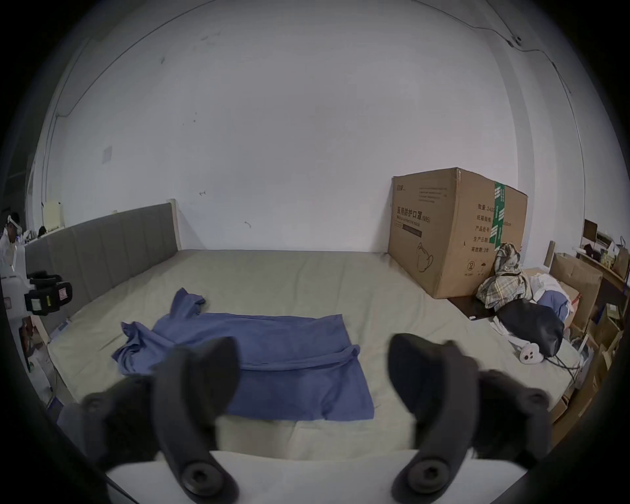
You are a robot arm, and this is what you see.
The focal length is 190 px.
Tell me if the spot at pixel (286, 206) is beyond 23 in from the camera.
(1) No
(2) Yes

(2) Yes

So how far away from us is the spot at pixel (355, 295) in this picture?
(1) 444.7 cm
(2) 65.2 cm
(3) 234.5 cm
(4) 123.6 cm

(2) 65.2 cm

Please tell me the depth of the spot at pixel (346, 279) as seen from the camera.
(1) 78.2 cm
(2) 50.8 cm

(1) 78.2 cm

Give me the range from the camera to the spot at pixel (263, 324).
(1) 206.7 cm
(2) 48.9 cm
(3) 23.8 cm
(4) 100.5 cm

(2) 48.9 cm

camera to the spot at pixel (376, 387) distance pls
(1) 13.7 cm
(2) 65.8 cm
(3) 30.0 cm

(3) 30.0 cm

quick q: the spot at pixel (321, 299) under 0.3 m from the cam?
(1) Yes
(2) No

(2) No

